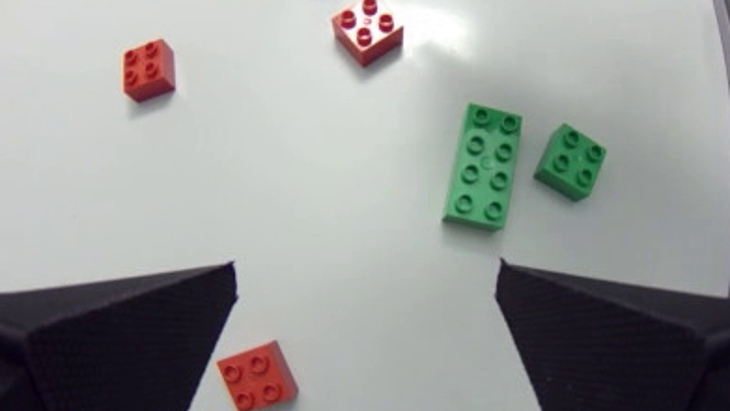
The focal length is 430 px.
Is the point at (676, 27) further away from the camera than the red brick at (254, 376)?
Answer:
Yes
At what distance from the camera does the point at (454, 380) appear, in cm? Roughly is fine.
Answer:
Roughly 21 centimeters from the viewpoint.
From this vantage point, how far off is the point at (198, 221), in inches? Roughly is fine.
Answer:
About 9 inches from the camera.
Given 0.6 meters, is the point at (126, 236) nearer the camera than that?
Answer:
Yes
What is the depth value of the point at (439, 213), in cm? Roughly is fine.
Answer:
About 23 centimeters.
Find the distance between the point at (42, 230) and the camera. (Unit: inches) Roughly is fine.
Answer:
Its depth is about 9 inches.
